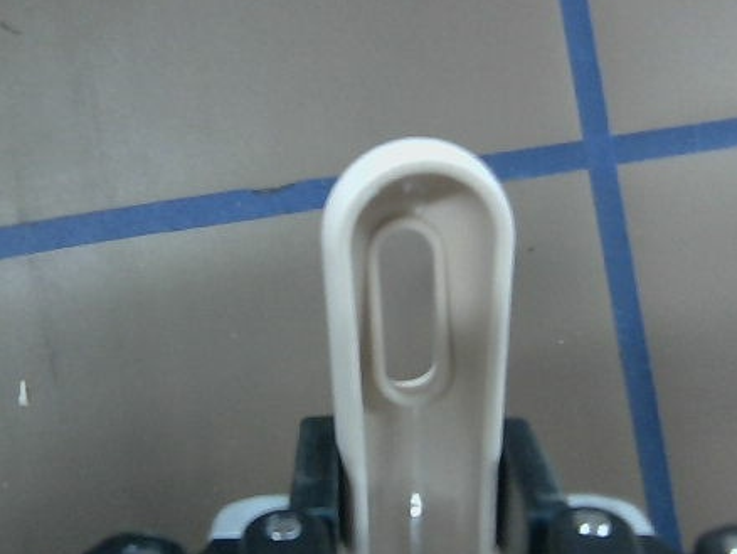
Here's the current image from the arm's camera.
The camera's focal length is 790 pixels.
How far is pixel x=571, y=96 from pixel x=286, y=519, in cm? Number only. 19.5
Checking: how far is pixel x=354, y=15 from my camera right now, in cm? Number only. 25.7
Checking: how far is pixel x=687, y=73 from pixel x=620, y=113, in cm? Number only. 2.7
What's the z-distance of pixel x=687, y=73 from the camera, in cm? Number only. 26.6
